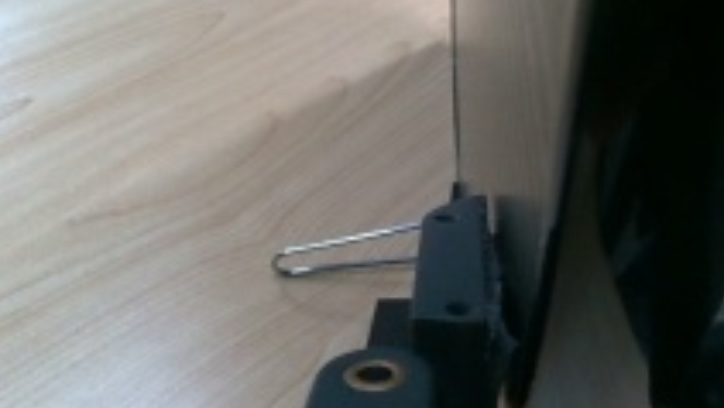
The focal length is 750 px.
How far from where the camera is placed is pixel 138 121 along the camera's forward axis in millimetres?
317

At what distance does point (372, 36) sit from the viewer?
1.262 ft

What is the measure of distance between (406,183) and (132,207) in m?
0.111

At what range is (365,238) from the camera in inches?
11.99

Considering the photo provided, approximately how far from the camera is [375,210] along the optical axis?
31.5 cm

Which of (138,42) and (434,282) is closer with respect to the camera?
(434,282)

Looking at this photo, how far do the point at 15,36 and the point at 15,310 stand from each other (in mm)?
131

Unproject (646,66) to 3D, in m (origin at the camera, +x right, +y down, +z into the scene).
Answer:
(0.019, -0.009, 0.047)

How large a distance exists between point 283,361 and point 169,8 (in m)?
0.185

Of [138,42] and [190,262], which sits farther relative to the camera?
[138,42]

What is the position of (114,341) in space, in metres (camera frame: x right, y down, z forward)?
(-0.081, 0.046, 0.257)

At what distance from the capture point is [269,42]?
363 millimetres

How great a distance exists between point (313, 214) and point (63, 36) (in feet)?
0.434

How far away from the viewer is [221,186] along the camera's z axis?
12.04 inches

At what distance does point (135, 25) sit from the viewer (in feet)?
1.149

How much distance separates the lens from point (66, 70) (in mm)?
326

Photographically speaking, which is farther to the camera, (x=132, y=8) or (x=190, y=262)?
(x=132, y=8)

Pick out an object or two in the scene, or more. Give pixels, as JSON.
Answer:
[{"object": "wire clip", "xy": [337, 252]}, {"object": "thin board", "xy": [543, 183]}]
